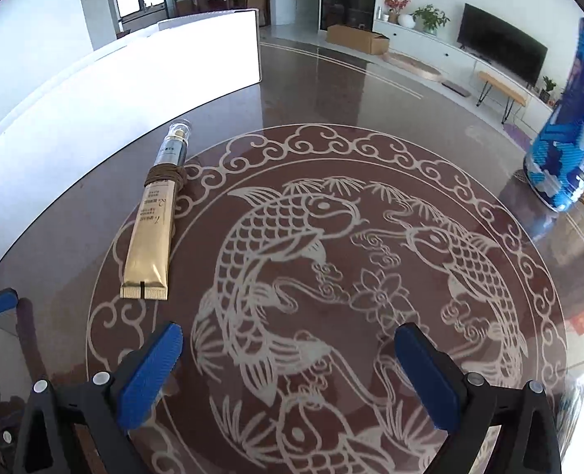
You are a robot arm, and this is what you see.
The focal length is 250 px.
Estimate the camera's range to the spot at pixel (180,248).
13.4 cm

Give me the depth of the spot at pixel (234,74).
25.3 cm

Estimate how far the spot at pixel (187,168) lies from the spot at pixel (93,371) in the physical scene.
15.0 cm

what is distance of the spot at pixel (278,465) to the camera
7.4 cm

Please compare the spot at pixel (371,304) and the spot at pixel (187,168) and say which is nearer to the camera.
The spot at pixel (371,304)

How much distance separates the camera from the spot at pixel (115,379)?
5.7 cm

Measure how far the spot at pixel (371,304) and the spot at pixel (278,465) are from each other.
8.8 cm

